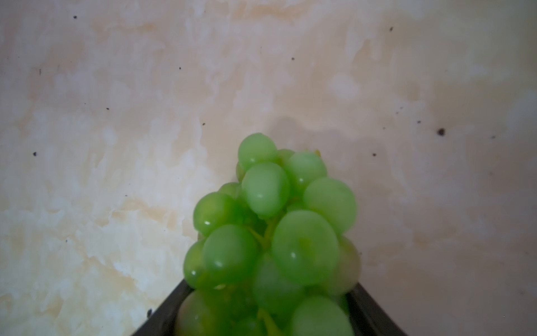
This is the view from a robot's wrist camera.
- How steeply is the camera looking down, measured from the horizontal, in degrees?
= 74
